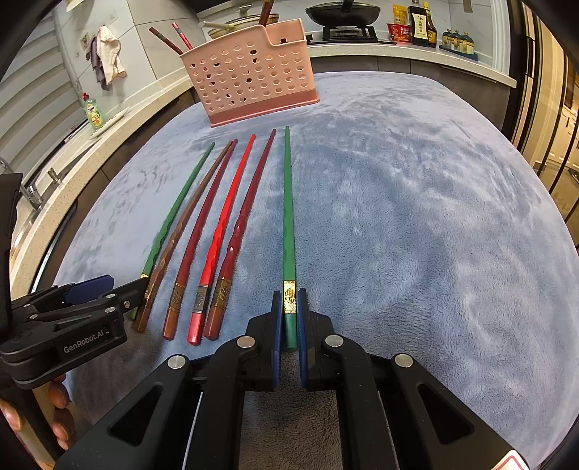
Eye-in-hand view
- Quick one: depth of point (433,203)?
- About 13.8 cm
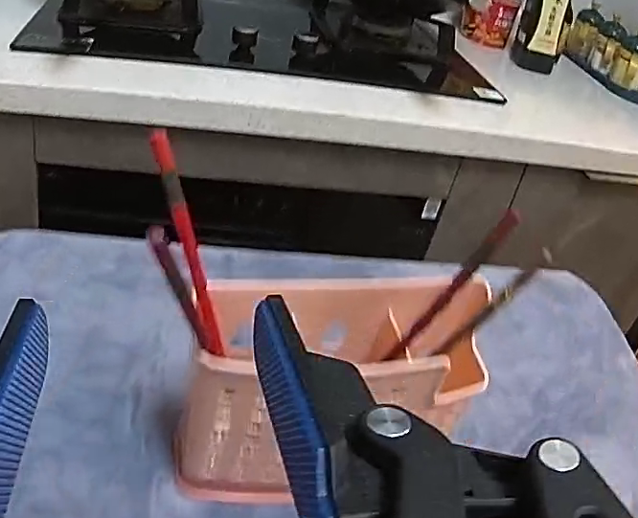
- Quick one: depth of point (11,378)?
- About 8.9 cm
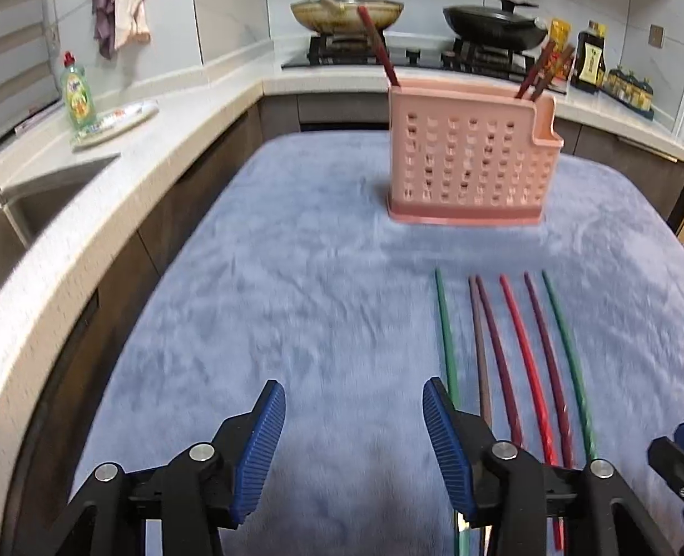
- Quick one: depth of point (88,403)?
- About 26.5 cm
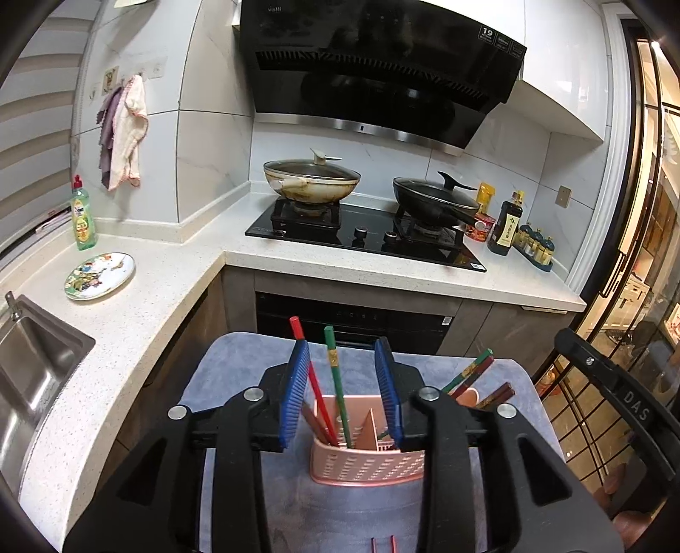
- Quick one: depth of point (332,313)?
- About 73.1 cm
